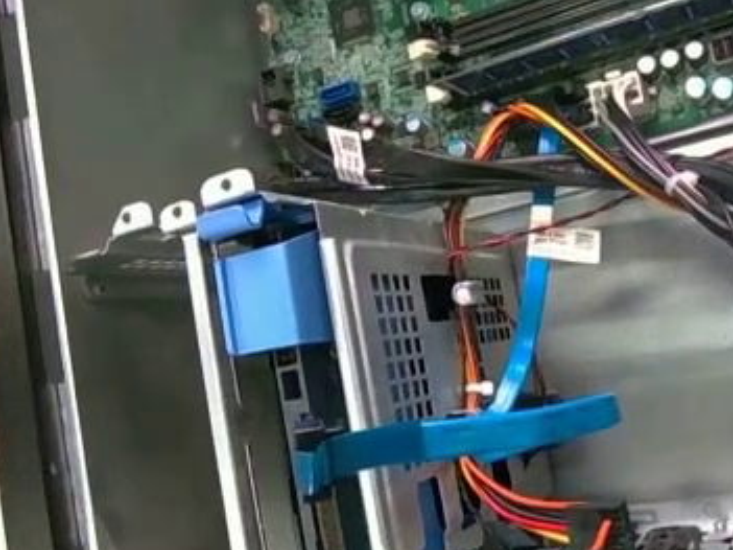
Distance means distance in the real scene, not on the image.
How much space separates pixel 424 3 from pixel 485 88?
5.7cm

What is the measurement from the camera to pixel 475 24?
0.336 metres

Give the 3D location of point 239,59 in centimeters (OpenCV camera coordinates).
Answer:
(-5.6, -9.5, 37.6)

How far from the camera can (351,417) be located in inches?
8.54

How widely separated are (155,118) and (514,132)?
13.2 cm

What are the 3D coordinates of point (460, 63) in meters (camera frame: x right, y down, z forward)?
(0.039, -0.088, 0.342)

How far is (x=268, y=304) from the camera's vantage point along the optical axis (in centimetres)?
21.9

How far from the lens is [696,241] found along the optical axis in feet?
1.025

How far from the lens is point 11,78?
252mm

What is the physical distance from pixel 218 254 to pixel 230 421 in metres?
0.045

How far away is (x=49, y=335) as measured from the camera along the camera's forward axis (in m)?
0.242

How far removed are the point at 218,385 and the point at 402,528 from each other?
0.205ft

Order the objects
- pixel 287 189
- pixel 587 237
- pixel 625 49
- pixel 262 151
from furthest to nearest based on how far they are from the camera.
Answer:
pixel 262 151
pixel 287 189
pixel 625 49
pixel 587 237

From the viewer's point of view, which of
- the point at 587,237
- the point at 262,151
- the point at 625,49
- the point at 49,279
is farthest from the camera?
the point at 262,151

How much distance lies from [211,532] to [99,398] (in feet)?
0.207

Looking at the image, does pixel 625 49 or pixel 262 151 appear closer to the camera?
pixel 625 49

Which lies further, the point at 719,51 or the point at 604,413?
the point at 719,51

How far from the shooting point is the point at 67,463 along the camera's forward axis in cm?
23.9

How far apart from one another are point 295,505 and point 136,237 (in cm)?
9.1

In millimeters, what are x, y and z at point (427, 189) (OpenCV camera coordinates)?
(21, -30, 287)

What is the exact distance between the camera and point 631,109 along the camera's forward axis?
0.948 ft

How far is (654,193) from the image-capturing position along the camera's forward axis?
253mm

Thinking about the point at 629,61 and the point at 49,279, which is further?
the point at 629,61
